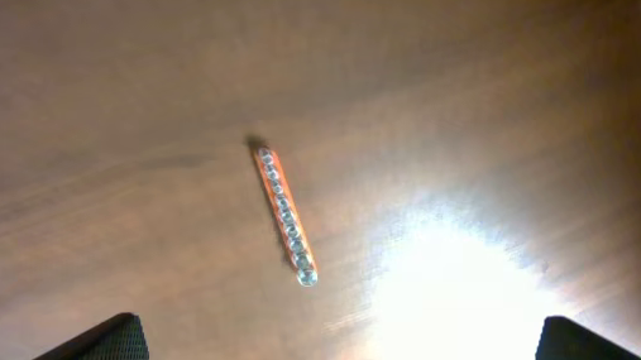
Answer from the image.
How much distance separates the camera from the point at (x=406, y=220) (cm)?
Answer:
36.9
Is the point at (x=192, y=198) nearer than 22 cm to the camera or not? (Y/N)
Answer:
N
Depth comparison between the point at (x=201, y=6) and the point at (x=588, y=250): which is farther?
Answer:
point at (x=588, y=250)
